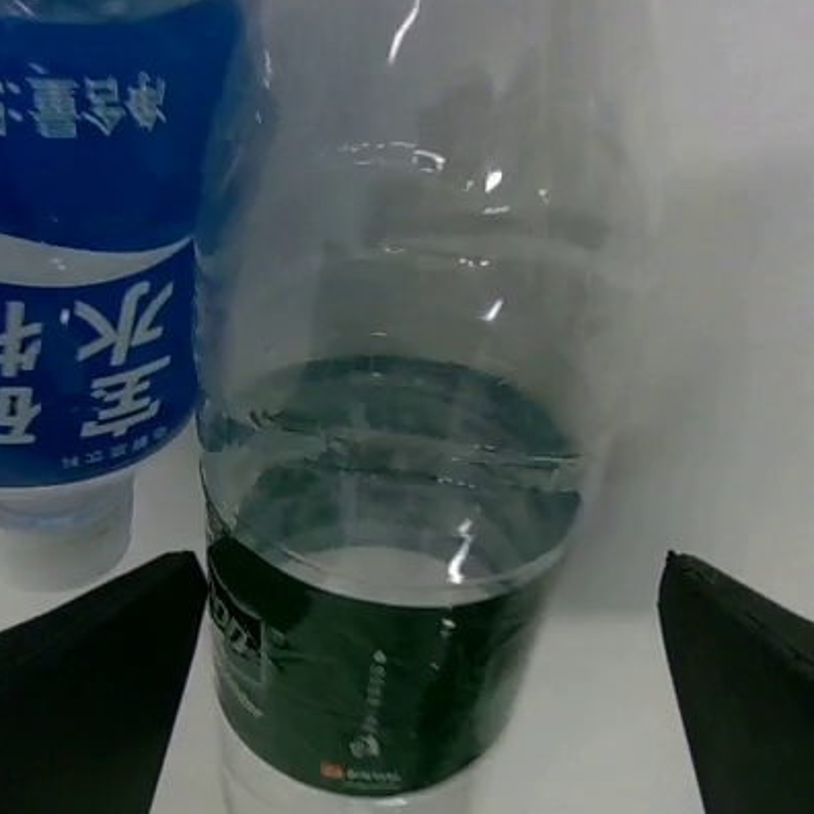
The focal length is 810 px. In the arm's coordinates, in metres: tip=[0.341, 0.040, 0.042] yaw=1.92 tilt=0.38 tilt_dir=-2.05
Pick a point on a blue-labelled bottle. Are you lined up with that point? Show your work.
Blue-labelled bottle: pixel (3, 130)
Spot straight below the gripper: (423, 569)
Gap right in the picture ≈ -0.037 m
Gap up in the picture ≈ 0.080 m
Picture right, in the arm's axes = (cos(yaw), sin(yaw)) = (cos(1.92), sin(1.92)) = (-0.342, 0.940)
Picture up, in the arm's axes = (-sin(yaw), cos(yaw)) = (-0.940, -0.342)
Move = gap right × picture right + gap up × picture up = -0.037 × (-0.342, 0.940) + 0.080 × (-0.940, -0.342) = (-0.063, -0.062) m
Target = tip + move = (0.341, 0.040) + (-0.063, -0.062) = (0.278, -0.022) m
Length of the move = √((-0.063)² + (-0.062)²) = 0.088 m
Lined up (within 0.02 m)? 0.088 ≥ 0.02, so no
